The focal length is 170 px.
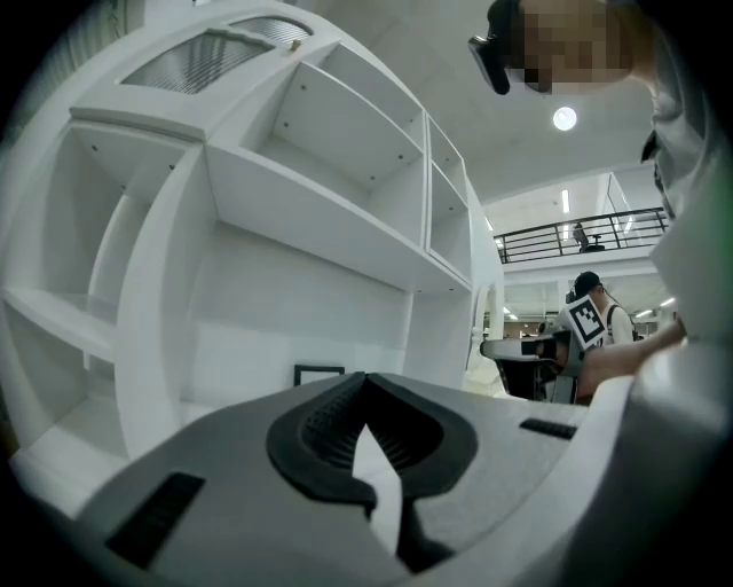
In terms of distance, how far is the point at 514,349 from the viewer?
18.6 centimetres

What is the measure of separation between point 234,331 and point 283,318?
0.122 meters

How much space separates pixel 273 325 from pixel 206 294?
6.68 inches

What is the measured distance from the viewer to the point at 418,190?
1.271ft

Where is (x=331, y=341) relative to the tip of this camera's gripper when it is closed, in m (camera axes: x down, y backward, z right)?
(0.093, -0.380, -0.109)

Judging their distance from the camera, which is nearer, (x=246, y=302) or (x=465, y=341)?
(x=246, y=302)

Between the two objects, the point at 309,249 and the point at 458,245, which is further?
the point at 458,245

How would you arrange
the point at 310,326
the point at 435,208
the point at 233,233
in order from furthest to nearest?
the point at 435,208 > the point at 310,326 > the point at 233,233

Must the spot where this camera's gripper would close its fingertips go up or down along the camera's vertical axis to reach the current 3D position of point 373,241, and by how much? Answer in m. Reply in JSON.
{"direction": "up", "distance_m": 0.151}

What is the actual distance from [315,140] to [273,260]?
37.6cm

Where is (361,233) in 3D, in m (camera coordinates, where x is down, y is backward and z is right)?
(-0.107, -0.312, -0.009)

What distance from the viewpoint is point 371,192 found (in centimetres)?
56.4

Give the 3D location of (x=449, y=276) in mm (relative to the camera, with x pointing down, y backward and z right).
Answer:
(-39, -450, 230)

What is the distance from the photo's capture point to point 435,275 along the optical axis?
460 mm

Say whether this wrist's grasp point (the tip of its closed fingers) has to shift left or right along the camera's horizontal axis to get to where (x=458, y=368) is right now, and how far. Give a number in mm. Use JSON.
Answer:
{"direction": "right", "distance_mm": 295}

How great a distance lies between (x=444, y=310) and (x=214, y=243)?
70.2cm

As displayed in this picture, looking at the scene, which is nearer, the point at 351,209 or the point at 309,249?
the point at 351,209

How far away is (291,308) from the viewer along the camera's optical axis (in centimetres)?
42.0

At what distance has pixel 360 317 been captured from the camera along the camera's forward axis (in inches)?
21.84

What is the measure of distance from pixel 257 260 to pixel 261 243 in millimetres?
46

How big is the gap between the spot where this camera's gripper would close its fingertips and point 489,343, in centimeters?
19.7

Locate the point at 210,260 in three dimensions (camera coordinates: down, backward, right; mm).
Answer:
(-66, -301, -341)

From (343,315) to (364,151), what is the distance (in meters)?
0.498

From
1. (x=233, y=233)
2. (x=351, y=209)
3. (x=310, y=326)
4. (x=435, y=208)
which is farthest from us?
(x=435, y=208)

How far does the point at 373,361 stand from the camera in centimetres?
58.0

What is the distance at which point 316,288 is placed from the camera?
1.520 feet

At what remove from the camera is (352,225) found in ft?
0.949
